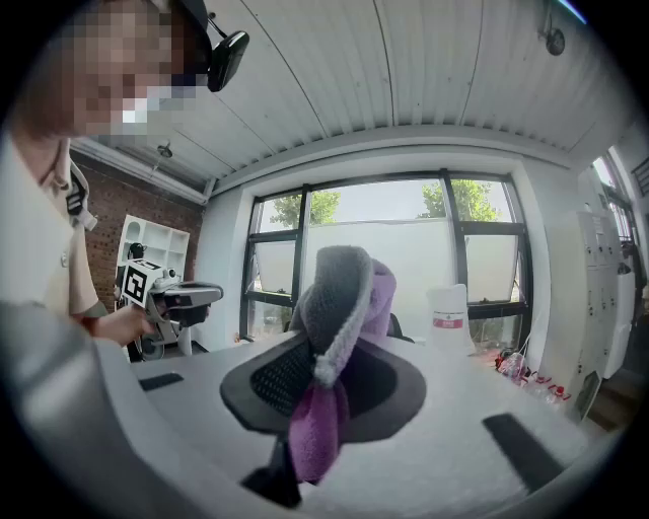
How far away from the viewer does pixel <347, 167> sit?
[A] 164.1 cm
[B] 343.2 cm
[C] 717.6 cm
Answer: [A]
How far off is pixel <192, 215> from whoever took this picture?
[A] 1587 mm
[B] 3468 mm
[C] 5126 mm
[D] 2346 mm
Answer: [D]
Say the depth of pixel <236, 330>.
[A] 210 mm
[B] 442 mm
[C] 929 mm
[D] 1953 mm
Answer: [D]
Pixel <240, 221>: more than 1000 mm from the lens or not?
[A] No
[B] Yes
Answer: [B]
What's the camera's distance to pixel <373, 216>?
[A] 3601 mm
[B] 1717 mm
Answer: [B]
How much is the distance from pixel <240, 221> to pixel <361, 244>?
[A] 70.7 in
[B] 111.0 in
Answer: [A]
